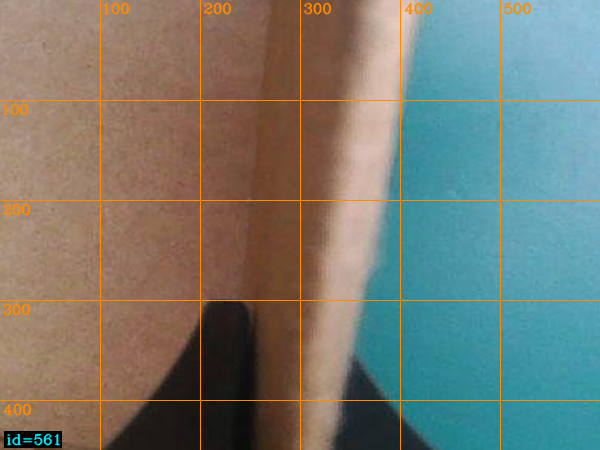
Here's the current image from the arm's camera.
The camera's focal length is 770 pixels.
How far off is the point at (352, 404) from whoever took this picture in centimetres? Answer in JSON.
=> {"value_cm": 9.1}
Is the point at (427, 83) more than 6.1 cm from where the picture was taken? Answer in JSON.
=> {"value": true}
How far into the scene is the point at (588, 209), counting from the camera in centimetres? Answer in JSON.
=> {"value_cm": 15.8}
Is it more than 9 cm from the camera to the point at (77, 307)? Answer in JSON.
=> {"value": true}
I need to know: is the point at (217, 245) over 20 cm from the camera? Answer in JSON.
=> {"value": false}
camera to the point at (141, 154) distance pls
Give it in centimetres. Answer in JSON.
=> {"value_cm": 15.8}
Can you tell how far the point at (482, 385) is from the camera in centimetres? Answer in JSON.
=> {"value_cm": 17.6}
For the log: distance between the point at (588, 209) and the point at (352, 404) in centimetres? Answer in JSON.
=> {"value_cm": 8.8}
